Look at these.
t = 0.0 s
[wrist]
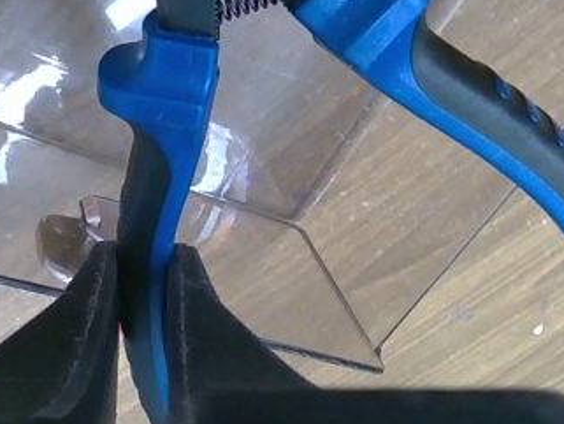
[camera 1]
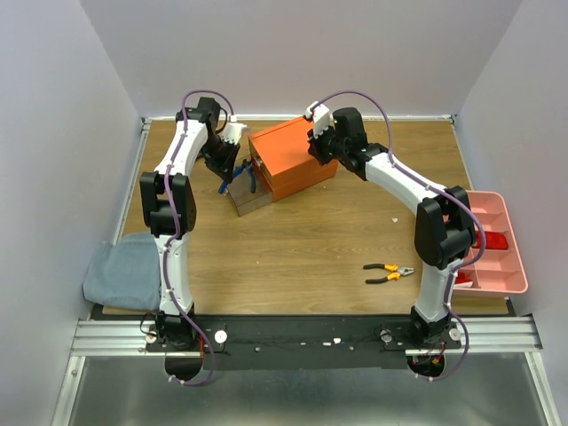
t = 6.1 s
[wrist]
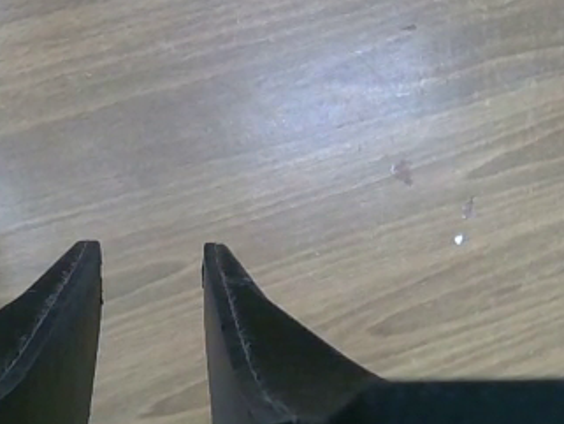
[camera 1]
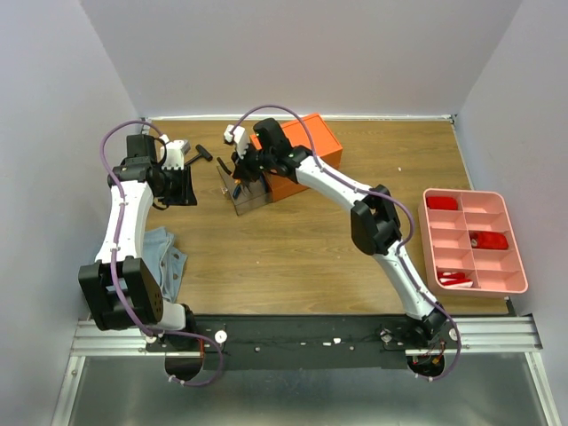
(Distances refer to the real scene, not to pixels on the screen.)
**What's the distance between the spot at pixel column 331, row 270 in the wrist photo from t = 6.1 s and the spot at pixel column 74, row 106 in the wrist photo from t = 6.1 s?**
~14.8 centimetres

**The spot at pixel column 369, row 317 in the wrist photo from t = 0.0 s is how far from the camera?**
~30.3 centimetres

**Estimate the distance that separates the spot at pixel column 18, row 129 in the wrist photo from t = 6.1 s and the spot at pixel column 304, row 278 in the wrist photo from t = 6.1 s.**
~15.3 centimetres

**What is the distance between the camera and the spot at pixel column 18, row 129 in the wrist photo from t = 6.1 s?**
~26.7 centimetres

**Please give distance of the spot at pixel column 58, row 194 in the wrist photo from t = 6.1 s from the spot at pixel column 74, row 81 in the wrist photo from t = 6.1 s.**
~4.8 centimetres

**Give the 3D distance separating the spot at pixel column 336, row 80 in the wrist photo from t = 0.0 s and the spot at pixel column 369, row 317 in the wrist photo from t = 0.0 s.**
~11.8 centimetres

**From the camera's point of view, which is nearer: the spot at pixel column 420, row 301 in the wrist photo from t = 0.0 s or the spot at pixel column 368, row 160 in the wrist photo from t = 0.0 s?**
The spot at pixel column 368, row 160 in the wrist photo from t = 0.0 s

